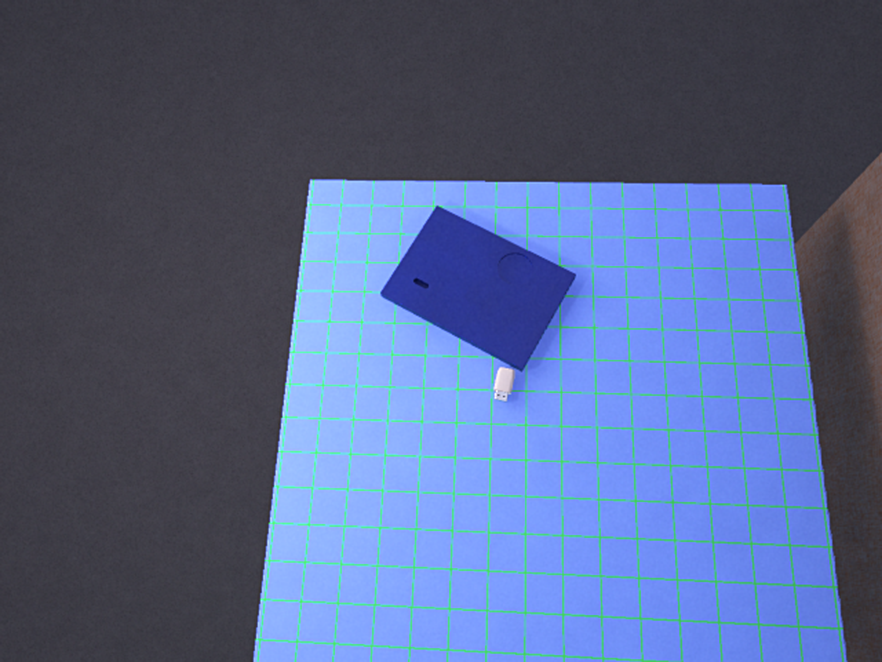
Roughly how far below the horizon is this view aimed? 71 degrees
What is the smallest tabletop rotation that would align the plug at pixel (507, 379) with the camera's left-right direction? 77 degrees
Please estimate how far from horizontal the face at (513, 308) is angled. 0 degrees
